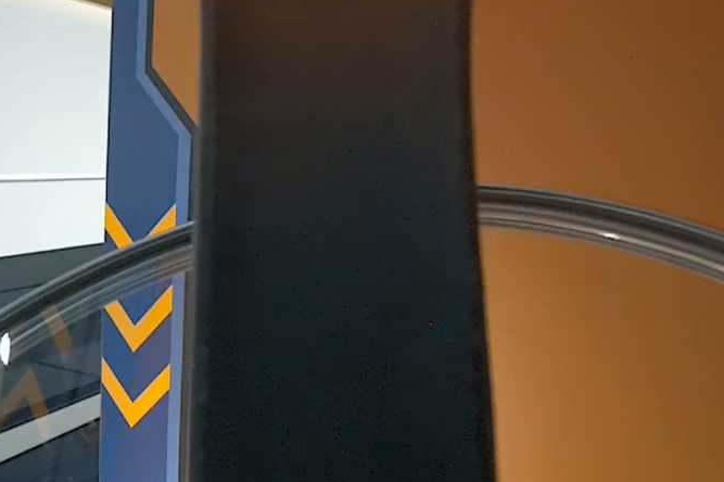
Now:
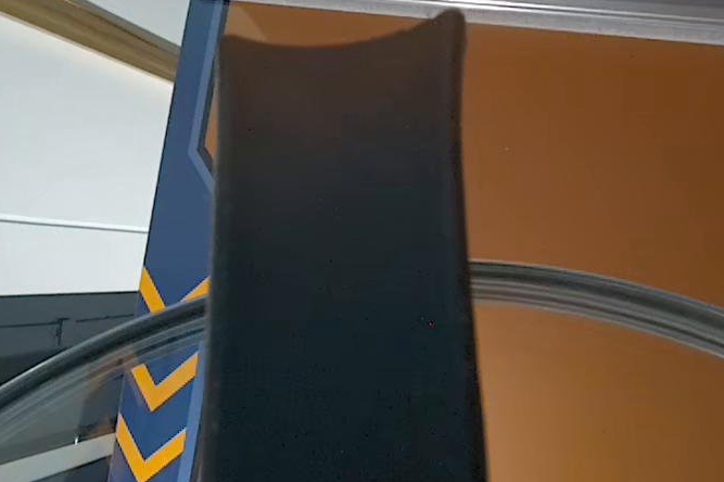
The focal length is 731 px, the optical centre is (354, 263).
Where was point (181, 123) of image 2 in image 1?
[125, 47]
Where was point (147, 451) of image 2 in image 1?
[134, 392]
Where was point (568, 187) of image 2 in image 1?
[540, 59]
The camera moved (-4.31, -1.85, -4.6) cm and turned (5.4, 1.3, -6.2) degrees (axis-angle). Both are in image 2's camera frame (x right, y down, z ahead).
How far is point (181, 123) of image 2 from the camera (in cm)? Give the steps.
Match in image 1: (125, 47)
Lens distortion: small, but non-square pixels can throw off triangulation
Depth ≈ 83.8 cm
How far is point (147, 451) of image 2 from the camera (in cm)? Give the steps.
Match in image 1: (134, 392)
Lens distortion: small, but non-square pixels can throw off triangulation
Depth ≈ 85.3 cm
